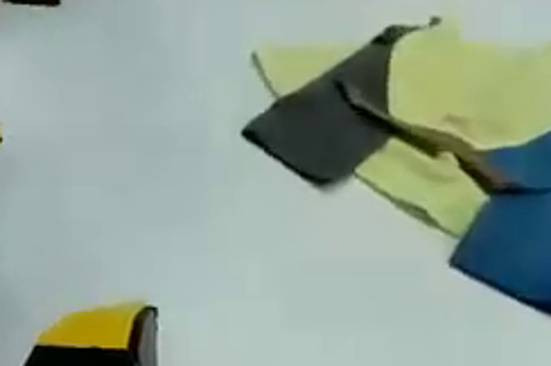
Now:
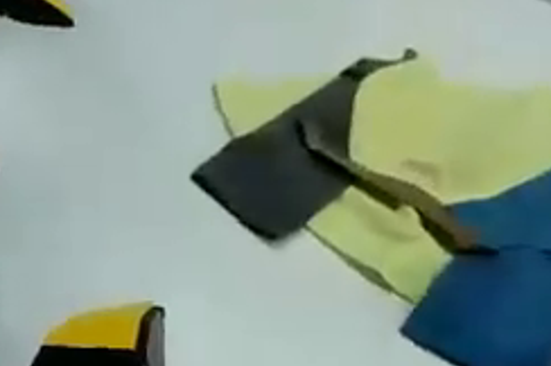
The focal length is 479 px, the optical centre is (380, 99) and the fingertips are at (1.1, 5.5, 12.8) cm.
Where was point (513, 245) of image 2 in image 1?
[544, 187]
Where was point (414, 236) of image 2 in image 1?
[454, 178]
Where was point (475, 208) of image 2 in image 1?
[507, 154]
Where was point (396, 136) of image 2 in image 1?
[430, 93]
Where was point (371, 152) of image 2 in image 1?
[408, 107]
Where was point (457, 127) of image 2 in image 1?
[485, 83]
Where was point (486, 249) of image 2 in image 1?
[521, 189]
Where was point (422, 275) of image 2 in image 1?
[465, 212]
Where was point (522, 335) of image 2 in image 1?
out of view
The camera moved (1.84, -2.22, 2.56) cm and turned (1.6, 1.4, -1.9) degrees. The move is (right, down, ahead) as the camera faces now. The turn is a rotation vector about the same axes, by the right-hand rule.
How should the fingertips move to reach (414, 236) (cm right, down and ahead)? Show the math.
In image 1: (454, 178)
Lens distortion: small
Corrected for the turn = (454, 178) rotated by (-1.6, -1.4, 1.9) degrees = (440, 194)
Disparity in y = 194 - 236 = -42 px
Pixels from centre = 194 - 99 = 95 px
Depth = (focal length · move down - pixels from centre · move ahead) / disparity = (479 · (-2.22) - 95 · 2.56) / (-42) = (-1063.38 - 243.2) / (-42) = -1306.58 / (-42) = 31.1 cm
Right of the camera ≈ 2.3 cm
Down from the camera ≈ 9.1 cm
Offset = (right, down, depth) - fingertips = (2.3, 9.1, 31.1) - (1.1, 5.5, 12.8) = (1.2, 3.6, 18.3) cm
Between the fingers? no
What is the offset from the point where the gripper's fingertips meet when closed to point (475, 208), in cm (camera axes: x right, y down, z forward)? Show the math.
In image 1: (507, 154)
Lens distortion: small
Corrected for the turn = (507, 154) rotated by (-1.6, -1.4, 1.9) degrees = (493, 171)
Disparity in y = 171 - 208 = -37 px
Pixels from centre = 171 - 99 = 72 px
Depth = (focal length · move down - pixels from centre · move ahead) / disparity = (479 · (-2.22) - 72 · 2.56) / (-37) = (-1063.38 - 184.32) / (-37) = -1247.7 / (-37) = 33.7 cm
Right of the camera ≈ 6.9 cm
Down from the camera ≈ 7.9 cm
Offset = (right, down, depth) - fingertips = (6.9, 7.9, 33.7) - (1.1, 5.5, 12.8) = (5.8, 2.4, 20.9) cm
Between the fingers? no
